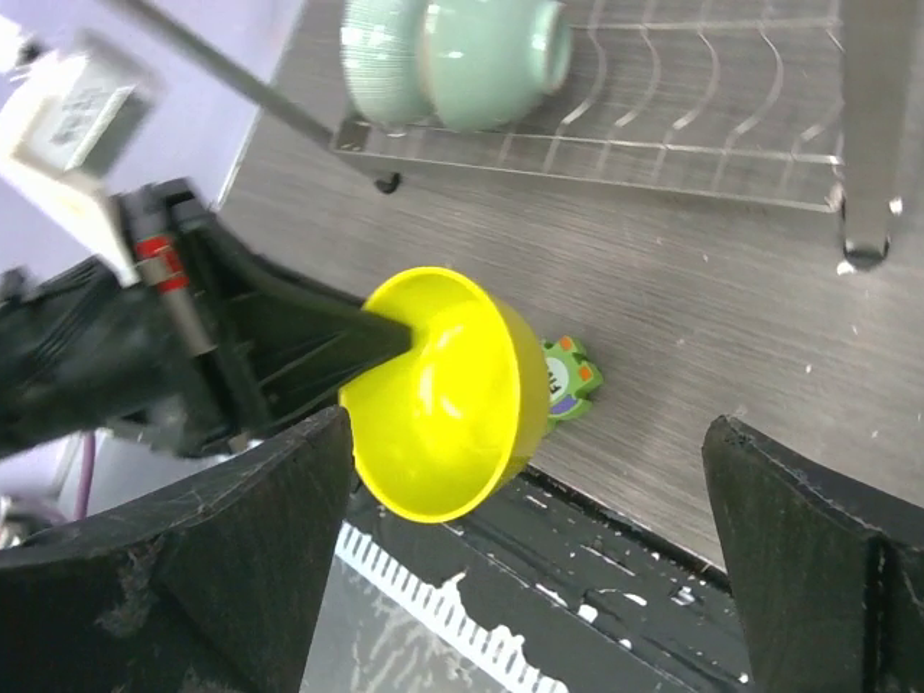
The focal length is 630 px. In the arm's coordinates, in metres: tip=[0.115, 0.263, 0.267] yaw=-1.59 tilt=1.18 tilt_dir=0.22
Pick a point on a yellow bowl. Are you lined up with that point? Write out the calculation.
Yellow bowl: at (446, 407)
Spot straight below the gripper: (741, 476)
Gap right in the image ≈ -0.121 m
Gap up in the image ≈ 0.032 m
Image right, in the arm's axes = (cos(yaw), sin(yaw)) = (cos(-1.59), sin(-1.59)) = (-0.019, -1.000)
Image up, in the arm's axes = (-sin(yaw), cos(yaw)) = (1.000, -0.019)
Move = gap right · image right + gap up · image up = -0.121 · (-0.019, -1.000) + 0.032 · (1.000, -0.019) = (0.034, 0.120) m
Target = tip + move = (0.115, 0.263) + (0.034, 0.120) = (0.149, 0.383) m
Distance to move = √(0.034² + 0.120²) = 0.125 m
Lined up (within 0.02 m)? 0.125 ≥ 0.02, so no
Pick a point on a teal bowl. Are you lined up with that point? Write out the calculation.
Teal bowl: at (498, 44)
Spot straight below the gripper: (741, 476)
Gap right in the image ≈ -0.094 m
Gap up in the image ≈ 0.242 m
Image right, in the arm's axes = (cos(yaw), sin(yaw)) = (cos(-1.59), sin(-1.59)) = (-0.019, -1.000)
Image up, in the arm's axes = (-sin(yaw), cos(yaw)) = (1.000, -0.019)
Move = gap right · image right + gap up · image up = -0.094 · (-0.019, -1.000) + 0.242 · (1.000, -0.019) = (0.244, 0.089) m
Target = tip + move = (0.115, 0.263) + (0.244, 0.089) = (0.359, 0.352) m
Distance to move = √(0.244² + 0.089²) = 0.260 m
Lined up (within 0.02 m)? 0.260 ≥ 0.02, so no
